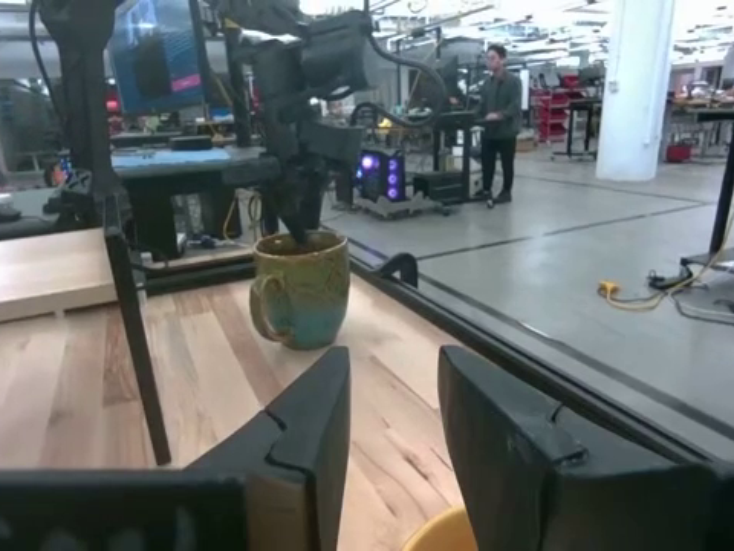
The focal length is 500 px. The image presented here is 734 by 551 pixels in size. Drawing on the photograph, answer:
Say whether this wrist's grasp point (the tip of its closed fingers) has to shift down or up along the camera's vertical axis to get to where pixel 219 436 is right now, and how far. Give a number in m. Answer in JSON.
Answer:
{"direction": "down", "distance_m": 0.106}

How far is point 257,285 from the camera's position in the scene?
1.615 ft

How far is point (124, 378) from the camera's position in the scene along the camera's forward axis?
1.526 ft

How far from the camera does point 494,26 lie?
16.183 feet

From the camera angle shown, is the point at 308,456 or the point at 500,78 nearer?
the point at 308,456

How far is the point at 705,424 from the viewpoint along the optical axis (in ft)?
5.050

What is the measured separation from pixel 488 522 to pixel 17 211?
1061mm

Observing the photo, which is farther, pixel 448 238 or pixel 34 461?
pixel 448 238

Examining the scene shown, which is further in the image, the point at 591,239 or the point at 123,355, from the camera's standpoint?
the point at 591,239

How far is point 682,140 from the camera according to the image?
5465 mm

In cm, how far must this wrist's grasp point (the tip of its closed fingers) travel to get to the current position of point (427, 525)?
8.5

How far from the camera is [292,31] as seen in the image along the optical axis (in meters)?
0.490

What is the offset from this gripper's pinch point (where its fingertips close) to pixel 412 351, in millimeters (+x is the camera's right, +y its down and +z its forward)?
(39, 57, 390)

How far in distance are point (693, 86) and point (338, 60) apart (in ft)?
18.662

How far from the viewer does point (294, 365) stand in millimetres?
481

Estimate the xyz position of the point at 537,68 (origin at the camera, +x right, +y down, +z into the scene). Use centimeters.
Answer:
(174.3, -212.6, 513.7)

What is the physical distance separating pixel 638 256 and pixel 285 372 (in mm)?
3075

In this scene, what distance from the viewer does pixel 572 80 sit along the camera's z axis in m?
5.158

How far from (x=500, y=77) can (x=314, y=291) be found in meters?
4.055

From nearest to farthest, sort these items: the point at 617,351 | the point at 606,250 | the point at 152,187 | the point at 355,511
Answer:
1. the point at 355,511
2. the point at 152,187
3. the point at 617,351
4. the point at 606,250

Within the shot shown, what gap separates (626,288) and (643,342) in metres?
0.611

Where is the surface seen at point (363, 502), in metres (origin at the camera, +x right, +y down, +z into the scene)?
(-0.003, 0.144, 0.312)

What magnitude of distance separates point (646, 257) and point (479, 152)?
1851 mm

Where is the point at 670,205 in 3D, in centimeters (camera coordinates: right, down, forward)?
(247.5, -56.9, 412.9)

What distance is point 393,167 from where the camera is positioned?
4.151m

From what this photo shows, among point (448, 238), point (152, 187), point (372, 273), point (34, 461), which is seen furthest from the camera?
point (448, 238)

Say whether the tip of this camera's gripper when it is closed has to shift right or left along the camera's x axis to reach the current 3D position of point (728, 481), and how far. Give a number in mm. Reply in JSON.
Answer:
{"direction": "right", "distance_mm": 20}
